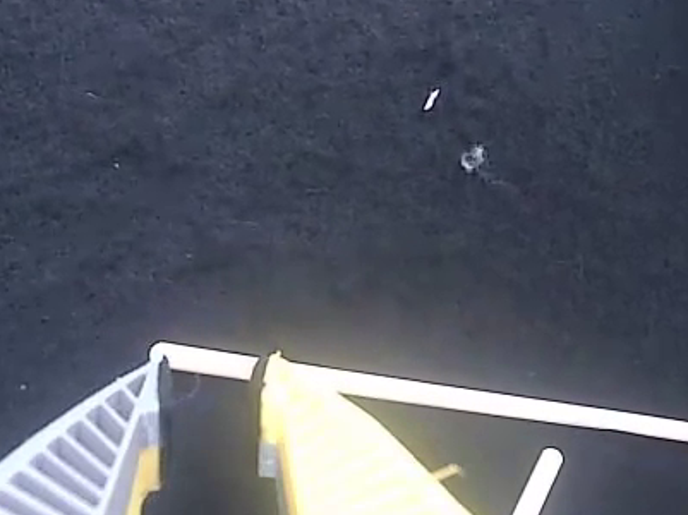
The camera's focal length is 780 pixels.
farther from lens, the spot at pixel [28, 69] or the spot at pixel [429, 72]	The spot at pixel [429, 72]
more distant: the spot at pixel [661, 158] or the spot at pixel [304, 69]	The spot at pixel [661, 158]
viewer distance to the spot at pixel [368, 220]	20.7cm
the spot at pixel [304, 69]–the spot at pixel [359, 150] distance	2.6cm
